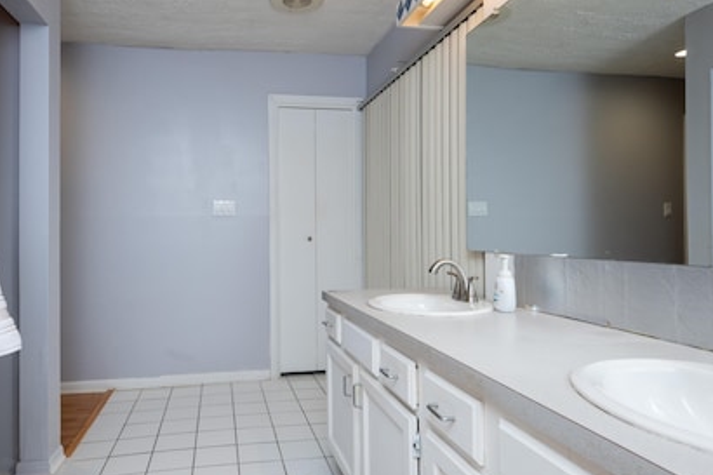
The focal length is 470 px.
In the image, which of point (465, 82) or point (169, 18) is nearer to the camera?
point (465, 82)

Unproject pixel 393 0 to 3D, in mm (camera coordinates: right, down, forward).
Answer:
(192, -1314, 2633)

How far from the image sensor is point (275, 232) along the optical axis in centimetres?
335

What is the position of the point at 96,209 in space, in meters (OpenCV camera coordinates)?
(-1.76, -0.19, 2.98)

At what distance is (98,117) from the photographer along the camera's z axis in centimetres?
297

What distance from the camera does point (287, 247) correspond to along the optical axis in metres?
3.41

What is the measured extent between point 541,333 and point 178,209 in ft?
8.52

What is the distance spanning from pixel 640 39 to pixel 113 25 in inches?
108

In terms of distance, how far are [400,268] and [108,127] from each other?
214 cm

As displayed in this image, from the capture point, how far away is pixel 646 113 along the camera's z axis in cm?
123

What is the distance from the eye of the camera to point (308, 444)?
2.34 metres

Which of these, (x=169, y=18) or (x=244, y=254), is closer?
(x=169, y=18)

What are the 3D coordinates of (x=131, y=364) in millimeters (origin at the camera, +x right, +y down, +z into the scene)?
(-1550, 869, 3068)

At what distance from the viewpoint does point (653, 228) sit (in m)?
1.22

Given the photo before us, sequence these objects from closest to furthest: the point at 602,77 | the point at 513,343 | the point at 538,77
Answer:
the point at 513,343, the point at 602,77, the point at 538,77

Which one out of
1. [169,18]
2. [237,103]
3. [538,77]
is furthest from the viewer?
[237,103]

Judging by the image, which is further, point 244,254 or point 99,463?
point 244,254

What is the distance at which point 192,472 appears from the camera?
2.02m

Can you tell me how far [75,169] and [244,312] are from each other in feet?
4.93

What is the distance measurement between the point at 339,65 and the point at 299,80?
33 centimetres

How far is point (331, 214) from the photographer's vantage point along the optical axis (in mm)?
3511

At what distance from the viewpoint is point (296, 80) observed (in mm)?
3381

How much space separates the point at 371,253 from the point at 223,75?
163cm
